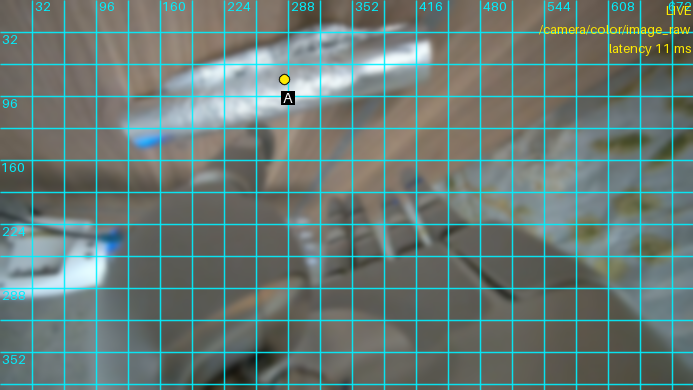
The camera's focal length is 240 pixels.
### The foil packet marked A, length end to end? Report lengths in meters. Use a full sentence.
The object referred to as the foil packet marked A is roughly 0.292 m long.

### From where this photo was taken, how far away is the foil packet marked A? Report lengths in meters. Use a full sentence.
The distance between the lens and the foil packet marked A is 0.215 m.

